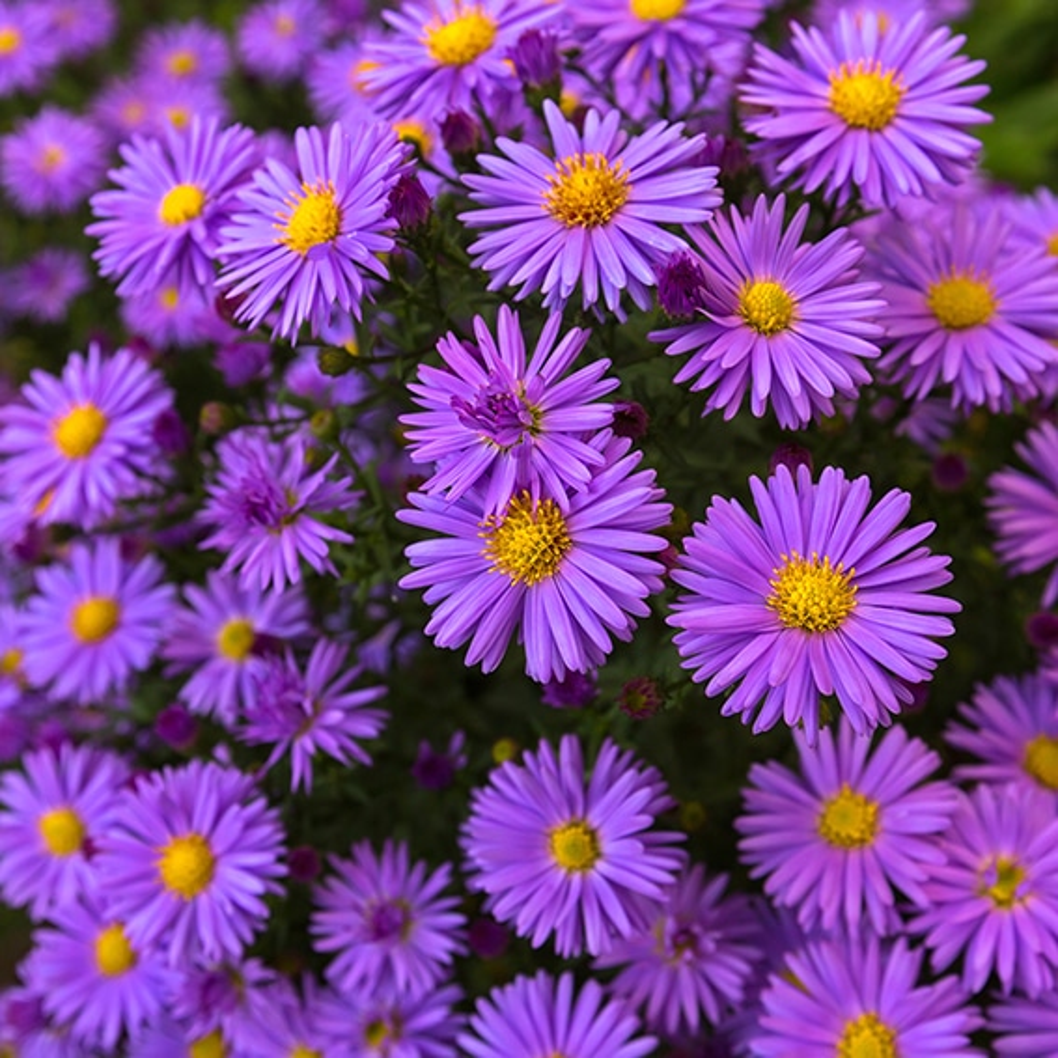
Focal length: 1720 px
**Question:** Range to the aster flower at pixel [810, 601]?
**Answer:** 20.8 centimetres.

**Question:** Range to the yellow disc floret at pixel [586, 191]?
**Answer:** 22.1 centimetres.

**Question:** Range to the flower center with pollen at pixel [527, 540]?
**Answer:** 20.8 centimetres.

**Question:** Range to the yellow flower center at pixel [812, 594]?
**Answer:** 20.8 centimetres.

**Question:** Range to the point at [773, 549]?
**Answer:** 21.2 centimetres.

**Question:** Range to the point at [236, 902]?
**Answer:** 25.1 centimetres.

